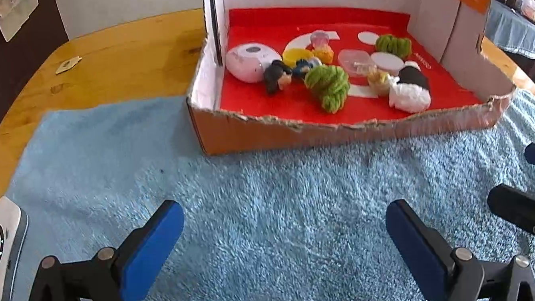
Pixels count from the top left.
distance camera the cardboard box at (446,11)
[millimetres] 230
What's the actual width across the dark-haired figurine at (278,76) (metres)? 0.024
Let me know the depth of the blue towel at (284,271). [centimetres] 11.4
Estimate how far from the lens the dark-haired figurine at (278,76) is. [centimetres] 18.9
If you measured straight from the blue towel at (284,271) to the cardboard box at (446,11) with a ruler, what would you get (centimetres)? 32.3
